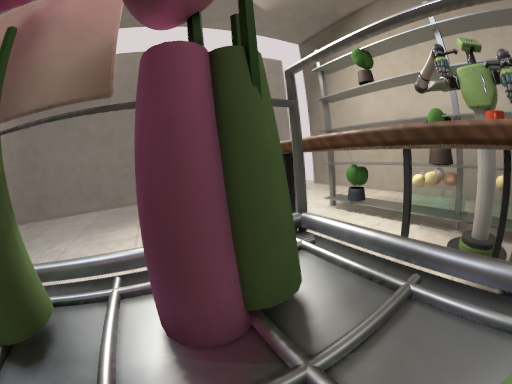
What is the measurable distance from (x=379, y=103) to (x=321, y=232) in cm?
416.0

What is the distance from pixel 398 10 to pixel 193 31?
15.204ft

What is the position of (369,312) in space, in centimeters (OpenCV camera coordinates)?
(9.6, 10.2, 14.8)

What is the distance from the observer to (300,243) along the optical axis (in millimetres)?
296

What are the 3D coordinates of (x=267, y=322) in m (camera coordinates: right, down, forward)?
(0.009, 0.099, 0.145)

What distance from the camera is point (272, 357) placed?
0.395 ft

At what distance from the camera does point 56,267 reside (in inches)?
7.48

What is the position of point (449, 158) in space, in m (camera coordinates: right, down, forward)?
(1.728, -0.299, 1.394)

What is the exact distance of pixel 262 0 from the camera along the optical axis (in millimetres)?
2986

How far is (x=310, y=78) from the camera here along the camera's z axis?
4855 millimetres

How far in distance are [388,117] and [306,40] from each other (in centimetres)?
308.2

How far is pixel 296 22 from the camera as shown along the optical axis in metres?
3.799

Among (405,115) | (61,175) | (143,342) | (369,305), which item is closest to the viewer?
(143,342)

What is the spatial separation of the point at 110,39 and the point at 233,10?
4.539 meters

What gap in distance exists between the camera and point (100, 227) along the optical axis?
2.806 metres

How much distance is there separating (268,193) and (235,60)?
0.100m

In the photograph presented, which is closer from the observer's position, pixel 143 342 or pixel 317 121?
pixel 143 342

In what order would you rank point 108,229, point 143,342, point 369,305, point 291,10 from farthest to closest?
point 291,10 → point 108,229 → point 369,305 → point 143,342

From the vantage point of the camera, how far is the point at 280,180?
15.8cm

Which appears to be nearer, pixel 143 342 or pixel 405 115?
pixel 143 342

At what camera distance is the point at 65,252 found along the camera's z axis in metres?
1.767

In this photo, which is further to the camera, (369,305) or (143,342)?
(369,305)

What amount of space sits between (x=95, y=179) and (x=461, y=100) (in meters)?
7.217
